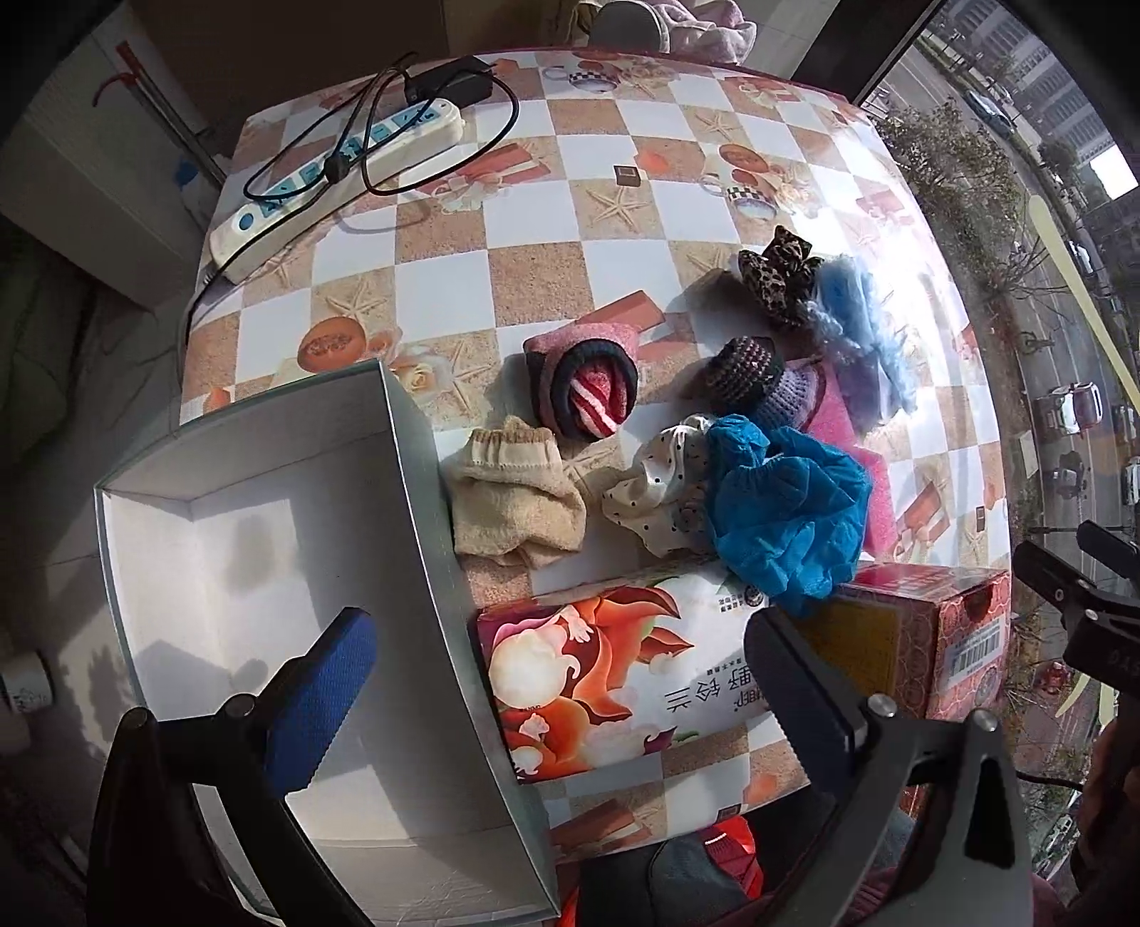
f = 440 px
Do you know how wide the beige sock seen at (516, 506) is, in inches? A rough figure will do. 3
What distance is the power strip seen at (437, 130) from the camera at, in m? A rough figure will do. 0.25
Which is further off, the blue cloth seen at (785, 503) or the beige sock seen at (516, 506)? beige sock
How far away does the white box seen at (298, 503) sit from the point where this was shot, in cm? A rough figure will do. 24
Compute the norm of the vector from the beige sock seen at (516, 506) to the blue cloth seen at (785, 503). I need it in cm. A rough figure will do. 13
